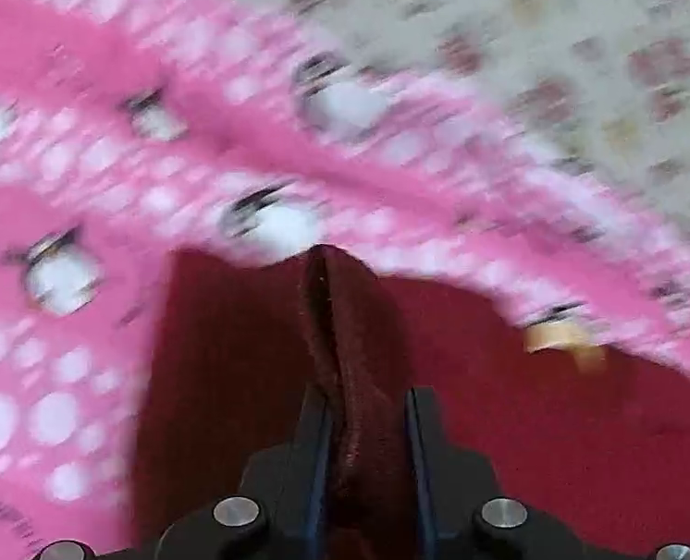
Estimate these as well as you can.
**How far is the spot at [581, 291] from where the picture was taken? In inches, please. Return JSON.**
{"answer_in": 13.6}

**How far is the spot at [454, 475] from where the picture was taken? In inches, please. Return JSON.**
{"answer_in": 3.3}

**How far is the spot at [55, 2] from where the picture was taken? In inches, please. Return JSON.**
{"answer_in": 10.5}

